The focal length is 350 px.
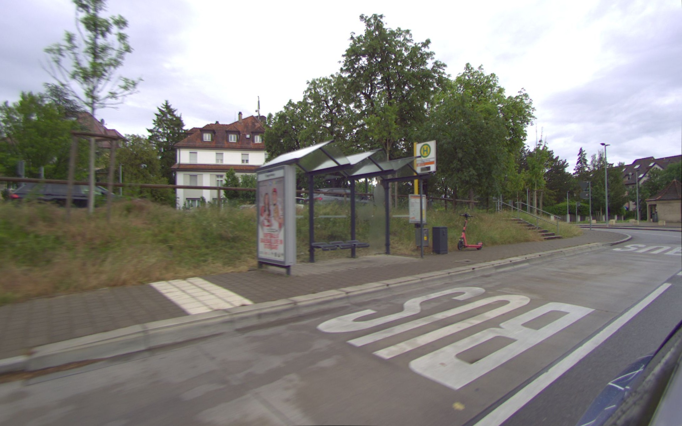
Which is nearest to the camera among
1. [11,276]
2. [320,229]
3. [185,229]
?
[11,276]

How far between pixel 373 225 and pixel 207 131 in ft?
146

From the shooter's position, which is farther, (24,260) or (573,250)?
(573,250)

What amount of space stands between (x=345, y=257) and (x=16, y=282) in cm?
695

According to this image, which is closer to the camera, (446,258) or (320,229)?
(446,258)

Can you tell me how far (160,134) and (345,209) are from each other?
53.4m

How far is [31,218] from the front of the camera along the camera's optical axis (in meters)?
7.44

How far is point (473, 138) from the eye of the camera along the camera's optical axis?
1470 cm

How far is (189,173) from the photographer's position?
49443 millimetres

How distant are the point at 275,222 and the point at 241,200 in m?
4.10

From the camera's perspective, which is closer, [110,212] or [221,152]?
[110,212]

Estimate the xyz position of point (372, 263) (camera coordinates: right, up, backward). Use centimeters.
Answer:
(88, -131, -871)

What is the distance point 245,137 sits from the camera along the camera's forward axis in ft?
172

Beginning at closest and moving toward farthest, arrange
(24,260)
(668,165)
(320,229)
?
(24,260)
(320,229)
(668,165)

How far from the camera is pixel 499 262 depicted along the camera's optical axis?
923cm

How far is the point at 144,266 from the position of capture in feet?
22.5

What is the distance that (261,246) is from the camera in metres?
8.13

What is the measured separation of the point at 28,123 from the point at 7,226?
24442 millimetres

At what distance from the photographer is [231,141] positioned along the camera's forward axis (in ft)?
168

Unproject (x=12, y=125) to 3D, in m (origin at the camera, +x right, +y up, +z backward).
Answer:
(-22.82, 5.67, -24.85)

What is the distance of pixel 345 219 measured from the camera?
490 inches

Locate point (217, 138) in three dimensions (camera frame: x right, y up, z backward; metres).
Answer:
(-17.44, 9.93, -51.54)

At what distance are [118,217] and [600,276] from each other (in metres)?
11.7
